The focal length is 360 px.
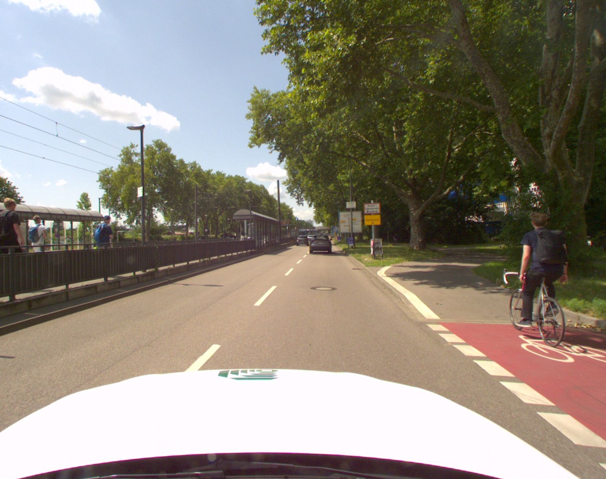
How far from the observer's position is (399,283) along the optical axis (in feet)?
38.3

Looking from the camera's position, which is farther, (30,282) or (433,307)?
(433,307)

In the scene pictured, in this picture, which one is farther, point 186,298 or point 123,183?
point 123,183

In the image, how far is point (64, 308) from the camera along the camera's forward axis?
249 inches

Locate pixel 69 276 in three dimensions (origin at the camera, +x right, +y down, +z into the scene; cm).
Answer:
(-508, 80, 722)

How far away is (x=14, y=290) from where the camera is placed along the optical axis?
5776 mm

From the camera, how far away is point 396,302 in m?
9.14

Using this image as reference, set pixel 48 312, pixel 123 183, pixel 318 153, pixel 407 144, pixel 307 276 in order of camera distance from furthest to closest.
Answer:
pixel 123 183 > pixel 318 153 > pixel 407 144 > pixel 307 276 > pixel 48 312

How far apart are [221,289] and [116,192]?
57877mm

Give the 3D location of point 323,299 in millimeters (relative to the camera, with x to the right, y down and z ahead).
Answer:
(419, 1436, 9063)

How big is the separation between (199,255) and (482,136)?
1634cm

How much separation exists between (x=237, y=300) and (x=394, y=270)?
872cm

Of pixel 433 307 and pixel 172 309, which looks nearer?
pixel 172 309

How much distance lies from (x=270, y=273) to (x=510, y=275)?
378 inches

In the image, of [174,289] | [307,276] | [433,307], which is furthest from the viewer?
[307,276]

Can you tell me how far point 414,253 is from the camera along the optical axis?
89.8 ft

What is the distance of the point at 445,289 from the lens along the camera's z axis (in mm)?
10301

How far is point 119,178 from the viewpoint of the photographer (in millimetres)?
53604

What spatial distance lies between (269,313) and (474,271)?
9.81m

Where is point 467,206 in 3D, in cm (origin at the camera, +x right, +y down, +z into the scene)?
(2095, -440, 5200)

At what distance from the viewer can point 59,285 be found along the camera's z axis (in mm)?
6888

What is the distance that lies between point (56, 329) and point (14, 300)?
1.22 meters

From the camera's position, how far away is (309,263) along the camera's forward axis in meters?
20.8
